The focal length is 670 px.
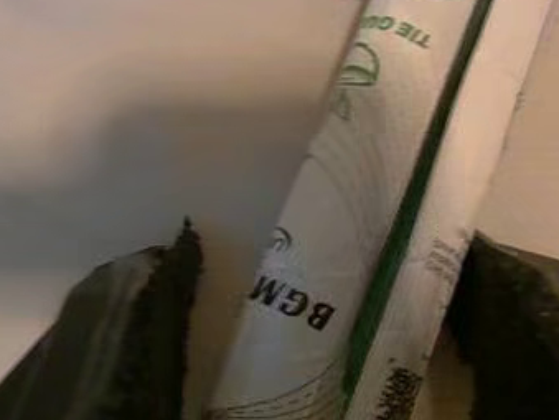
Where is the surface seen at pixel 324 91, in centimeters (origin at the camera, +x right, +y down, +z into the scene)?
(0.6, -1.7, 9.5)

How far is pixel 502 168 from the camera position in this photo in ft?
0.329

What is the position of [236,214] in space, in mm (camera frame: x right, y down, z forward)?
(-6, 1, 95)

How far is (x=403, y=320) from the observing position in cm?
8.8

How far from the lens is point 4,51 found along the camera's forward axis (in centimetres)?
10.9

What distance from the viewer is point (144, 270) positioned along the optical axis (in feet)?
0.273

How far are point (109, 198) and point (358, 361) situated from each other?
0.044 meters

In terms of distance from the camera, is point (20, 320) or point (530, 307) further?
point (20, 320)

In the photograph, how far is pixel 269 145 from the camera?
9.5 centimetres

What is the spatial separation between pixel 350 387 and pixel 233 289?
2.4 centimetres

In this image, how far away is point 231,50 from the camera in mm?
102

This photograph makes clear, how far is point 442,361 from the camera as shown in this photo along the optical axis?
0.096m

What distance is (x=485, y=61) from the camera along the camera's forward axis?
95 mm

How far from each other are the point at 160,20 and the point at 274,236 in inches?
1.58

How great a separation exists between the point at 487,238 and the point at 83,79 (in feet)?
0.220

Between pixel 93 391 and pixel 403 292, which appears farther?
pixel 403 292

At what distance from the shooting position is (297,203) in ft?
0.317

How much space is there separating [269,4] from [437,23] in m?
0.025

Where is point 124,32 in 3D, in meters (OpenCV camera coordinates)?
(-0.025, -0.029, 0.108)

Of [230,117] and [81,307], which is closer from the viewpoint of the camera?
[81,307]
